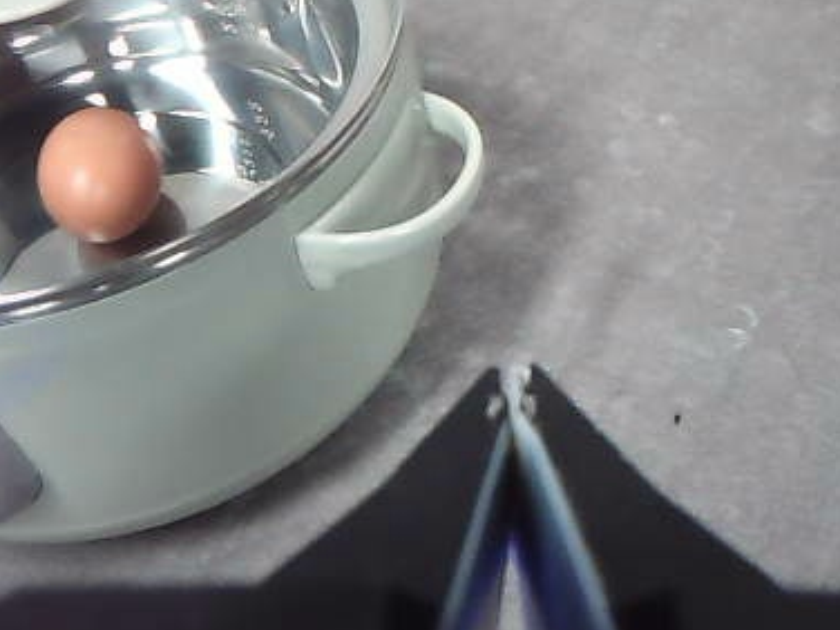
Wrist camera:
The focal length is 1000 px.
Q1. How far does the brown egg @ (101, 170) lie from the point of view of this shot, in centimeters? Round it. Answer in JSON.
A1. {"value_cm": 36}

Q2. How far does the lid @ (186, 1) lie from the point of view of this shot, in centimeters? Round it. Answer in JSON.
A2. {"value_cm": 41}

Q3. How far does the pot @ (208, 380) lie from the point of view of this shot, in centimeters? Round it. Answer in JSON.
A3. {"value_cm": 30}

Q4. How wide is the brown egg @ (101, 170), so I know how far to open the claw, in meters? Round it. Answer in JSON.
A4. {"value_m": 0.04}

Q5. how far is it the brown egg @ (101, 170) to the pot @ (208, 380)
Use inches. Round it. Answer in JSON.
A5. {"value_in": 4}

